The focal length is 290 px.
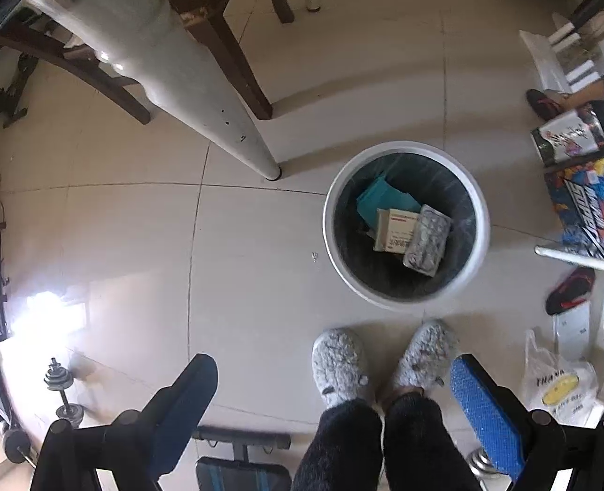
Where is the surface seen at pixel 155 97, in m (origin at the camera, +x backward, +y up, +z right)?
(-0.230, 0.147, -0.145)

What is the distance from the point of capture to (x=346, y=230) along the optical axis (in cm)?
44.6

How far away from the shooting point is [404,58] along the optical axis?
2.129ft

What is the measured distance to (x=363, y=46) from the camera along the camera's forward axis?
2.175ft

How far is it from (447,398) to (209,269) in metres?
0.718

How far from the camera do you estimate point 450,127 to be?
0.634 meters

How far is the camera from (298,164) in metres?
0.679

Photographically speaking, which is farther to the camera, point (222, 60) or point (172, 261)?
point (172, 261)

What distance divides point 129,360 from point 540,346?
1252mm

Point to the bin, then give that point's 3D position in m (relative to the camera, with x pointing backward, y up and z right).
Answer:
(406, 225), at (-0.460, 0.036, 0.174)

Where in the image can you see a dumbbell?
(60, 388)

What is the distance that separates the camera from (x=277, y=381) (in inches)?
26.69

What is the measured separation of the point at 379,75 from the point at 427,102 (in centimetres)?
14.4

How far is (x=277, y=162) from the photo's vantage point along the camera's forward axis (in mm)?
685

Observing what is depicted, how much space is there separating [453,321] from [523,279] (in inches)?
9.64

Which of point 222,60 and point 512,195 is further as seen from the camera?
point 512,195

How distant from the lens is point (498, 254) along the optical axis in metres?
0.616

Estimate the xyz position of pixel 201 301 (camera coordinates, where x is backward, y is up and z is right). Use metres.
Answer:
(-0.705, -0.140, -0.261)

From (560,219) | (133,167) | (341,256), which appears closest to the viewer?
(341,256)
